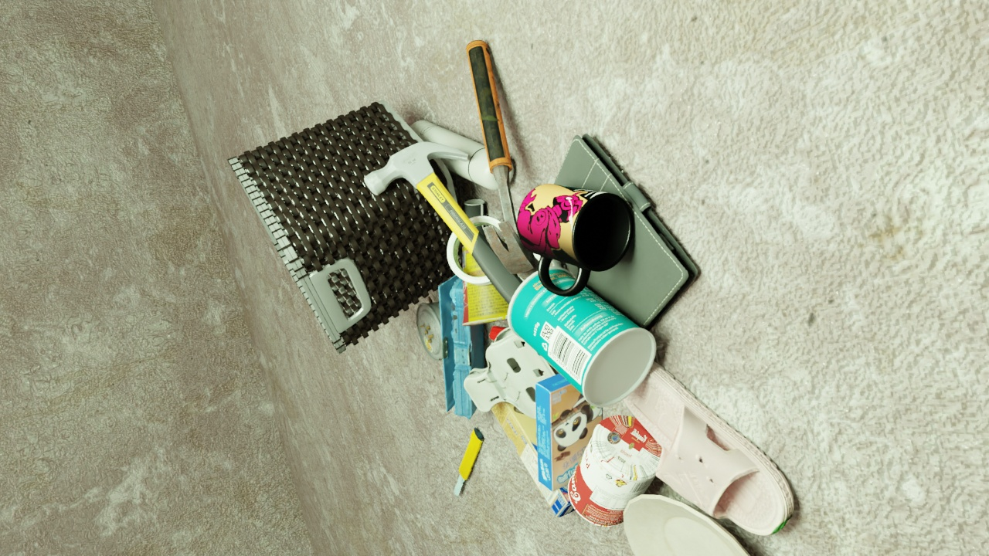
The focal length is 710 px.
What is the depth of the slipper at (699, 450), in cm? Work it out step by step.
Edges: (627, 396), (782, 527)
Real size parallel to the image plane ≈ 21.8 cm
Size in pixels = sqrt((782 - 627)^2 + (527 - 396)^2) = 203 px
Depth = focal length * real size / size in pixels = 710 * 21.8 / 203 = 76.2 cm
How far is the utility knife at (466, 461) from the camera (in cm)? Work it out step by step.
Edges: (479, 430), (456, 495)
Real size parallel to the image plane ≈ 12.8 cm
Size in pixels = sqrt((479 - 456)^2 + (495 - 430)^2) = 69 px
Depth = focal length * real size / size in pixels = 710 * 12.8 / 69 = 131.7 cm
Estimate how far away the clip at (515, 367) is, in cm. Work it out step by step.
Edges: (527, 343), (479, 410)
Real size parallel to the image plane ≈ 11.6 cm
Size in pixels = sqrt((527 - 479)^2 + (410 - 343)^2) = 82 px
Depth = focal length * real size / size in pixels = 710 * 11.6 / 82 = 100.4 cm
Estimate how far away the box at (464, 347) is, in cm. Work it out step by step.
Edges: (459, 278), (467, 418)
Real size parallel to the image plane ≈ 22.0 cm
Size in pixels = sqrt((467 - 459)^2 + (418 - 278)^2) = 140 px
Depth = focal length * real size / size in pixels = 710 * 22.0 / 140 = 111.6 cm
